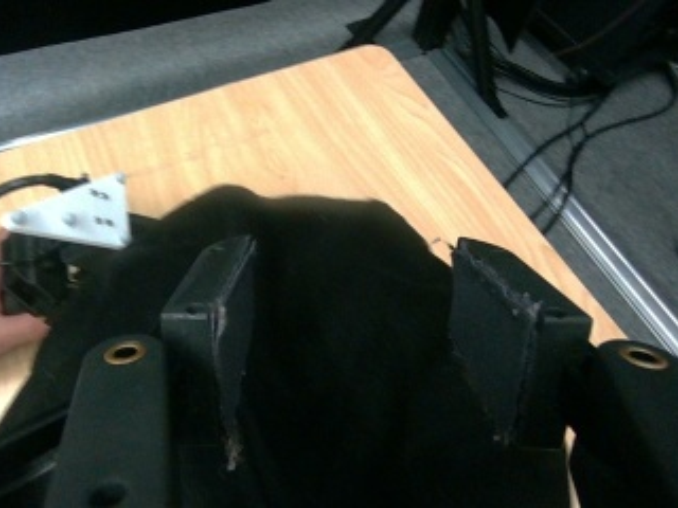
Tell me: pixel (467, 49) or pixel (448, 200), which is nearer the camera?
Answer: pixel (448, 200)
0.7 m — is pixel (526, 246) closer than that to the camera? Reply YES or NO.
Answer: YES
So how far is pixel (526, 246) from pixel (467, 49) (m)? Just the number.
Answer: 1.197
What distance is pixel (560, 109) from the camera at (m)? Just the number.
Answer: 1.442
